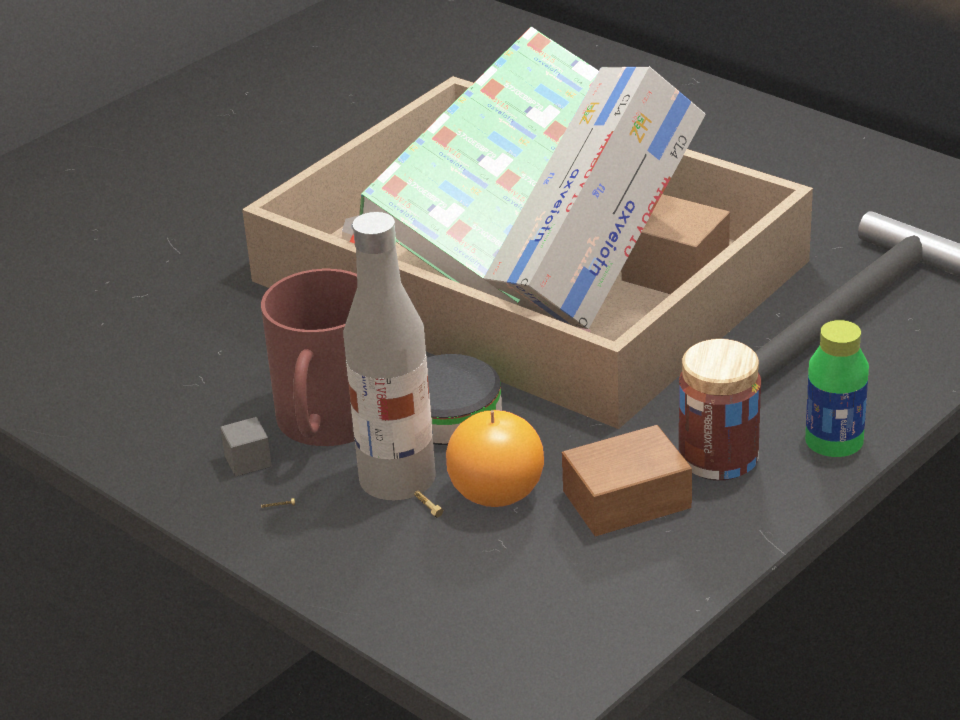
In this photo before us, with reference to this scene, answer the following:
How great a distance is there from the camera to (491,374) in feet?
5.40

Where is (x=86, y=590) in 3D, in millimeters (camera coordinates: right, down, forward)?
(-459, 269, 2387)

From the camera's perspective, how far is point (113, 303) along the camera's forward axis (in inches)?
71.89

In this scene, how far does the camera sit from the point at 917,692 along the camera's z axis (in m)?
2.38

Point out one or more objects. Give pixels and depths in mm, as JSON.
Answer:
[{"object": "box", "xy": [676, 244], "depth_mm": 1753}, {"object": "mug", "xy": [310, 354], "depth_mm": 1579}]

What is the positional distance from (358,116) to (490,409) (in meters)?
0.56

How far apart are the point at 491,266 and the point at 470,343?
2.65 inches

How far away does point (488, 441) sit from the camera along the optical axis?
152.3 centimetres

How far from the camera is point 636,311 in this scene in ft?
5.80

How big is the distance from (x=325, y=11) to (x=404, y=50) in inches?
5.58

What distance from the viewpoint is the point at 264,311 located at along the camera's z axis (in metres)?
1.60

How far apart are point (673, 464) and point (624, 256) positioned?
215 millimetres

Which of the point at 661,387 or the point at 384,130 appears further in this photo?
the point at 384,130

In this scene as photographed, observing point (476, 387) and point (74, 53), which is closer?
point (476, 387)

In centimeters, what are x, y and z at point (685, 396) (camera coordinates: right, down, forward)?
(15.5, 2.8, 154.2)

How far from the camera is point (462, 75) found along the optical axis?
84.89 inches

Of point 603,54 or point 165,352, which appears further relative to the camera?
point 603,54

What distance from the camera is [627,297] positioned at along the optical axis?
5.860 ft
